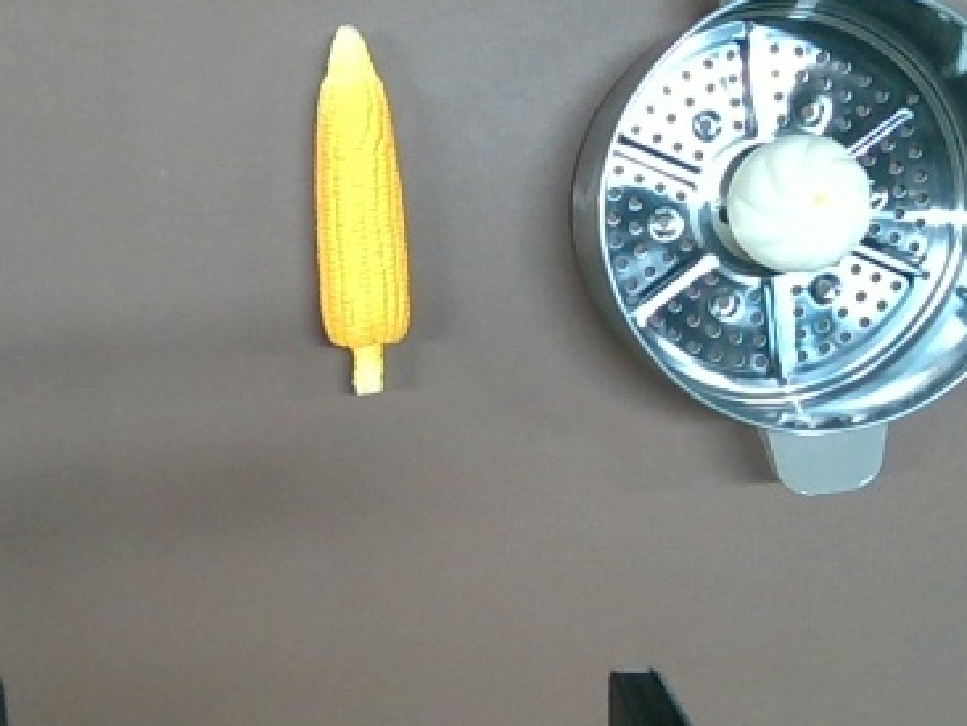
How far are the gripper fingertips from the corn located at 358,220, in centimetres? 42.0
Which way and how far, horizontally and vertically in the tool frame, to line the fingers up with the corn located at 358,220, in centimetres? right: 0.3 / up: 6.7
